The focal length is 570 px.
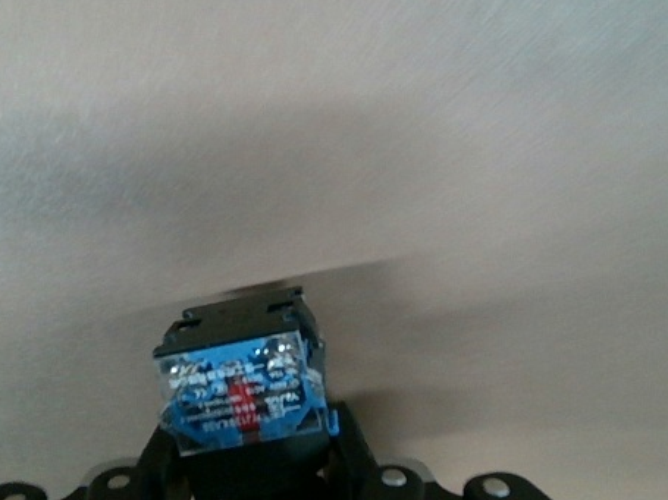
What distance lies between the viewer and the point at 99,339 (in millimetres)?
166

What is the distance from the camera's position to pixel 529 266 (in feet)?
0.518

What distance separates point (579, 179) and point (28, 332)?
0.162 meters

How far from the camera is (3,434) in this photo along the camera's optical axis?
0.176m

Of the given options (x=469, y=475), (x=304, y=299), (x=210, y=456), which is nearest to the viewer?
(x=210, y=456)

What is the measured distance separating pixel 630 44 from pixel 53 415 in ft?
0.634

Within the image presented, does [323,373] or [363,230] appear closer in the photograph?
[323,373]

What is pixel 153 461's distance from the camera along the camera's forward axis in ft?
0.414

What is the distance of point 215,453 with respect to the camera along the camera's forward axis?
0.126 metres

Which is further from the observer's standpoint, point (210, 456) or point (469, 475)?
point (469, 475)

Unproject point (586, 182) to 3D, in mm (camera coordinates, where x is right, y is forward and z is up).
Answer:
(66, 152, 18)

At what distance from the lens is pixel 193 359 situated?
0.401ft

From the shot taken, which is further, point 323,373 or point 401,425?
point 401,425

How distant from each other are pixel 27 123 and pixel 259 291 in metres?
0.079

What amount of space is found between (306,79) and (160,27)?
4.0cm

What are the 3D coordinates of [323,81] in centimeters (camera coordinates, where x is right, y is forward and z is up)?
(-0.3, 14.5, 4.4)

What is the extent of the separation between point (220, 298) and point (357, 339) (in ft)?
0.134

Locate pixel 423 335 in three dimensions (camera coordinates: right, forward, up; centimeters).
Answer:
(2.5, 16.4, -2.4)

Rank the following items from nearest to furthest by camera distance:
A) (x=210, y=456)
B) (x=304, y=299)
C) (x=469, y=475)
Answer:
(x=210, y=456), (x=304, y=299), (x=469, y=475)

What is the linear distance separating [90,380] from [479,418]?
11.7 centimetres

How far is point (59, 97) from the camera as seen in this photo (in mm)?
147

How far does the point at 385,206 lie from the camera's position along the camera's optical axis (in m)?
0.154

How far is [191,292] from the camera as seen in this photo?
0.530ft
